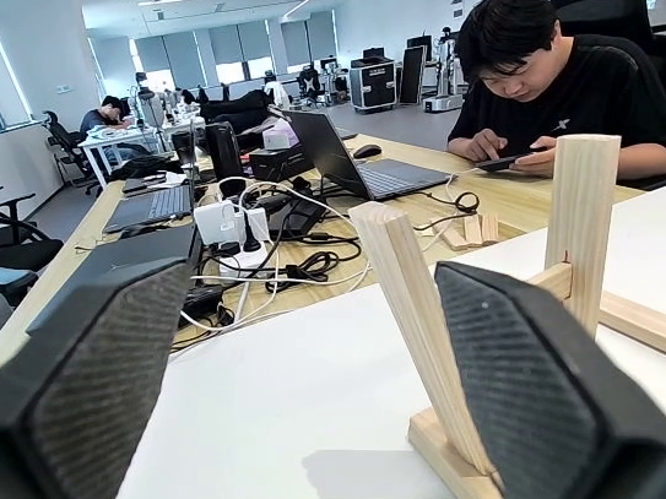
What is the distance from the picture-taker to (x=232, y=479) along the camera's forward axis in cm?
31.2

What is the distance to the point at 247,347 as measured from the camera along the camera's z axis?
465 millimetres

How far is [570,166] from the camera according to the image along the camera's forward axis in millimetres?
286

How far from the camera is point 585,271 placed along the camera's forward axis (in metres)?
0.283

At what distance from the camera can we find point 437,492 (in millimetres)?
288

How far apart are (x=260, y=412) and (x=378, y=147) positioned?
1.194 meters

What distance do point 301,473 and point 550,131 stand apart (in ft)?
3.255

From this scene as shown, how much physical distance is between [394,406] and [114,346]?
342 millimetres

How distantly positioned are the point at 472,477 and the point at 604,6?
122.7 cm

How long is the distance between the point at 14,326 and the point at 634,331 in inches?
34.48

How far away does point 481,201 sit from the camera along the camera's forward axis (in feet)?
2.722

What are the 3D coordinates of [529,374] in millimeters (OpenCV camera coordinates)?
(32, 20, 62)

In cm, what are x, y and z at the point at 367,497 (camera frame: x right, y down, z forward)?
(2.7, 19.5, 28.9)

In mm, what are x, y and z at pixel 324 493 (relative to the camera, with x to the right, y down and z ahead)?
(-7, 197, 295)

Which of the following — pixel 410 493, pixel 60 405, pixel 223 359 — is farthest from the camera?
pixel 223 359

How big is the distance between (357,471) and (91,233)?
0.981m

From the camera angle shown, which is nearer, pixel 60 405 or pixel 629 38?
pixel 60 405

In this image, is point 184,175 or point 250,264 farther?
point 184,175

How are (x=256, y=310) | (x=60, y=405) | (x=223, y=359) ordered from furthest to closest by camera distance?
(x=256, y=310) → (x=223, y=359) → (x=60, y=405)

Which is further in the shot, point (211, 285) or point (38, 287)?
point (38, 287)

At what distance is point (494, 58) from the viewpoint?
2.777 feet

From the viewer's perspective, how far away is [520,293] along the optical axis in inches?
2.73

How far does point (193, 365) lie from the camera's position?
44.7 cm
